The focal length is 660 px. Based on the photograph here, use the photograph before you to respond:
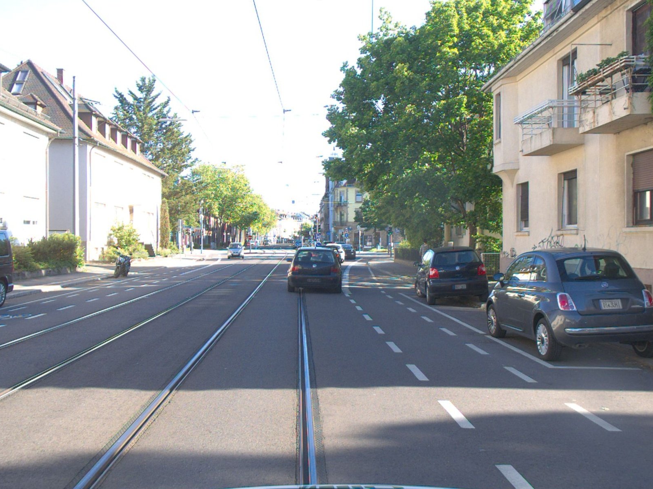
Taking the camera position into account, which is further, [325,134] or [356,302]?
[325,134]

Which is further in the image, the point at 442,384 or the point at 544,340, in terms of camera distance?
the point at 544,340

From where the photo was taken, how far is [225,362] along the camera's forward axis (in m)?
8.55

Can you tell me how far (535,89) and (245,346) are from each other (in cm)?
1433

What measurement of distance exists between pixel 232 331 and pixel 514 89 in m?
14.6

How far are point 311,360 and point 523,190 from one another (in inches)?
601

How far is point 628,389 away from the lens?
736 centimetres

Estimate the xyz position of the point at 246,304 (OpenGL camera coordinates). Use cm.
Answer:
(-204, -146, -1685)

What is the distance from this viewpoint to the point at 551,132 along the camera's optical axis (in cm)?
1684

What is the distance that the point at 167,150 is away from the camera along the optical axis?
64701 mm

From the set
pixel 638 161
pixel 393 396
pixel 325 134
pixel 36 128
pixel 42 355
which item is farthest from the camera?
pixel 36 128

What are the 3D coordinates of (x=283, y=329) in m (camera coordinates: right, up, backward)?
(-0.78, -1.44, -11.74)

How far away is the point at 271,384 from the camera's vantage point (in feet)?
23.7

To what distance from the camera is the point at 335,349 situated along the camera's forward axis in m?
9.61

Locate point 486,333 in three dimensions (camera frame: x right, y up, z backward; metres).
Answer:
(2.90, -1.53, -11.99)

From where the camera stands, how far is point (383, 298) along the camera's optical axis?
1877 cm

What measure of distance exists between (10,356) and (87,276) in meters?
22.5

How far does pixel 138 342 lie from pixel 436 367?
15.2 ft

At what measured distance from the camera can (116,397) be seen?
21.7 ft

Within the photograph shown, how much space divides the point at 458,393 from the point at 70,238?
97.5 ft

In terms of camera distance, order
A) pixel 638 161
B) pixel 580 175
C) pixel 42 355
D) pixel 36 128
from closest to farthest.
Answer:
pixel 42 355
pixel 638 161
pixel 580 175
pixel 36 128

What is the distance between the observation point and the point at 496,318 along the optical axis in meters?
11.6

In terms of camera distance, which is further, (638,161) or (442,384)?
(638,161)
